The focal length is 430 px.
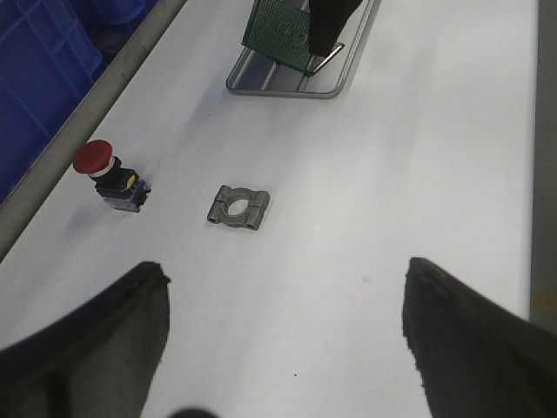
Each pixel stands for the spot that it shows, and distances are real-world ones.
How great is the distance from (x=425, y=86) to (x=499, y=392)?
1.373 ft

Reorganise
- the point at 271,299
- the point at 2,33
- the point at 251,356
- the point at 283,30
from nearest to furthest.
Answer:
the point at 251,356 → the point at 271,299 → the point at 2,33 → the point at 283,30

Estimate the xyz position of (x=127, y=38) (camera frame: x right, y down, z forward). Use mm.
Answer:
(-205, -206, 585)

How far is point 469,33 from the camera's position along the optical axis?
0.475 meters

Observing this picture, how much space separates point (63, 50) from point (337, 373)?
44.2 centimetres

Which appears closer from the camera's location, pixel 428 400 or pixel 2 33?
pixel 428 400

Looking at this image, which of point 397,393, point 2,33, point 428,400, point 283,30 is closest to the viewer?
point 428,400

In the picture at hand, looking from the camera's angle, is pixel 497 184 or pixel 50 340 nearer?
pixel 50 340

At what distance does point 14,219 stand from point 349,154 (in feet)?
1.173

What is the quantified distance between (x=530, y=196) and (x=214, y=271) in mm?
271

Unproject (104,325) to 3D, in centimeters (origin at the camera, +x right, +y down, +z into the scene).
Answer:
(-3.3, 2.5, 8.1)

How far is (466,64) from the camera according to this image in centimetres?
45.0

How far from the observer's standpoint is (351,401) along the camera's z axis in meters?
0.297

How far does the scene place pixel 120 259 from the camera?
0.415m

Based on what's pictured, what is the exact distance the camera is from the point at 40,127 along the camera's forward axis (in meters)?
0.479

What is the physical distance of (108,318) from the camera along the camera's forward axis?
84mm

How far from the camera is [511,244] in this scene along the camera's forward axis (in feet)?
1.088

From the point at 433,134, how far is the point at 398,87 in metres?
0.075

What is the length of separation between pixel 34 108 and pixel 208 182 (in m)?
0.208

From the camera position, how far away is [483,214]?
35.1cm

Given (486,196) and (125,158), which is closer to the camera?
(486,196)

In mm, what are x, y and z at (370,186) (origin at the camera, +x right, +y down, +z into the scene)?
(84, -4, 393)

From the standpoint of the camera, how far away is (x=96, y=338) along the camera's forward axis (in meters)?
0.078
